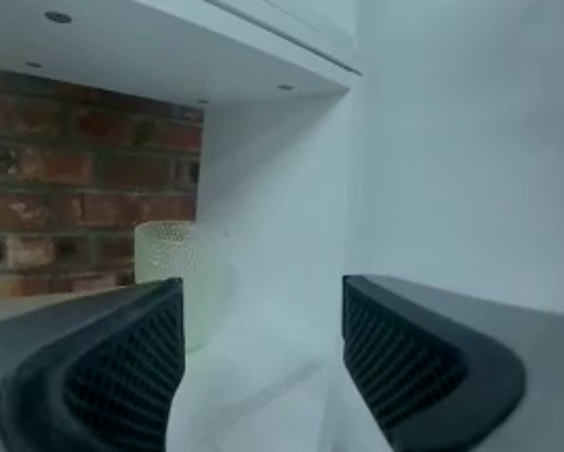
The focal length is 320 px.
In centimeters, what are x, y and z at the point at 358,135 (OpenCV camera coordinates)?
(7.0, -7.8, 27.2)

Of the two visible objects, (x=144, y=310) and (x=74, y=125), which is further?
(x=74, y=125)

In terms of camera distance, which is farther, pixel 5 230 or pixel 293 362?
pixel 5 230

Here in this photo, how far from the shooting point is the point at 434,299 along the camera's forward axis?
0.248 feet

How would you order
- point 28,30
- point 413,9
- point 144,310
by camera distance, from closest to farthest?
point 144,310 → point 28,30 → point 413,9

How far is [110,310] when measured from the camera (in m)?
0.075

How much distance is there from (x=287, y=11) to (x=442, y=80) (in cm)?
14.7

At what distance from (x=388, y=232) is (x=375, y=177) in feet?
0.169

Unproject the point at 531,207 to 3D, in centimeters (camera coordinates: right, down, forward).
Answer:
(18.5, -0.3, 21.0)

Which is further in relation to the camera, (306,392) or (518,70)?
(306,392)

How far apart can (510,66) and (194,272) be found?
0.286 metres

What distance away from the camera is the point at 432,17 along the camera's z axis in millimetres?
223

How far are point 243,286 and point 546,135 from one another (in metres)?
0.321

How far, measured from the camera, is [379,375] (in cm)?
8.5

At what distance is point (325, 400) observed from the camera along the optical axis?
1.012 ft

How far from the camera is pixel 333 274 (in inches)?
11.44

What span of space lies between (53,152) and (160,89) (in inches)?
7.26

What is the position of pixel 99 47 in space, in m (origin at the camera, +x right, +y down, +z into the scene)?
(-0.120, -0.111, 0.164)

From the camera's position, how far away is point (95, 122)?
1.206 ft

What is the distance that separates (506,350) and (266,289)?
0.302m

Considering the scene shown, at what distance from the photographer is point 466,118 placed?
229mm

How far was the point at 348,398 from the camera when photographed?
12.48 inches

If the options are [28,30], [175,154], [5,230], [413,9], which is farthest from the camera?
[175,154]
